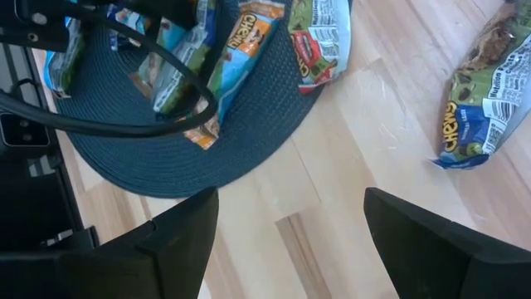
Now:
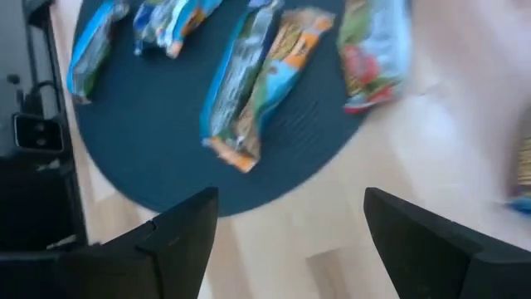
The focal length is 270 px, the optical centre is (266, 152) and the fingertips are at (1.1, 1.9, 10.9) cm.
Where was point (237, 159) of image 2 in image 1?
[200, 138]
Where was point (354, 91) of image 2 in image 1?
[304, 73]
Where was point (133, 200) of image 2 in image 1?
[121, 187]
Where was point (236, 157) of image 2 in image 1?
[198, 136]
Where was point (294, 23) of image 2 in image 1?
[249, 13]
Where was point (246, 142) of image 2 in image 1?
[206, 123]
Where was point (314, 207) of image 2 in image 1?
[277, 178]
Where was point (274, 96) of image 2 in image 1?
[231, 81]
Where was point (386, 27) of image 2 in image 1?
[328, 13]
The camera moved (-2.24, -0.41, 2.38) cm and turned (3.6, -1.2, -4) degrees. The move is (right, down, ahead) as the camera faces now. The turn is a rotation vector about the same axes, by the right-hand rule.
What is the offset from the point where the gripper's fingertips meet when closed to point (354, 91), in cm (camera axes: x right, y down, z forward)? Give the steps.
Match in image 1: (304, 73)
Lens distortion: small
Without the rotation = (304, 73) rotated by (-3.6, 1.2, 4) degrees = (314, 94)
Parallax in x = 314 - 354 = -40 px
Pixels from centre = 314 - 266 = 48 px
Depth = (focal length * move right - pixels from centre * move ahead) / parallax = (270 * (-2.24) - 48 * 2.38) / (-40) = (-604.8 - 114.24) / (-40) = -719.04 / (-40) = 18.0 cm
Right of the camera = (x - centre x) * depth / focal length = (354 - 266) * 18.0 / 270 = 5.9 cm
Down from the camera = (y - centre y) * depth / focal length = (91 - 152) * 18.0 / 270 = -4.1 cm
Offset = (right, down, depth) - fingertips = (5.9, -4.1, 18.0) - (1.1, 1.9, 10.9) = (4.8, -6.0, 7.1) cm
Would closing now pinch that exact spot? no
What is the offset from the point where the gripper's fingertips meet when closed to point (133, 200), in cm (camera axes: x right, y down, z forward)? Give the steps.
Match in image 1: (121, 187)
Lens distortion: small
Without the rotation = (121, 187) rotated by (-3.6, 1.2, 4) degrees = (124, 194)
Parallax in x = 124 - 133 = -9 px, too small to triangulate
Estimated depth ≈ 26.7 cm
Right of the camera = (x - centre x) * depth / focal length = (133 - 266) * 26.7 / 270 = -13.2 cm
Down from the camera = (y - centre y) * depth / focal length = (200 - 152) * 26.7 / 270 = 4.7 cm
Offset = (right, down, depth) - fingertips = (-13.2, 4.7, 26.7) - (1.1, 1.9, 10.9) = (-14.3, 2.8, 15.8) cm
Would closing now pinch that exact spot? no
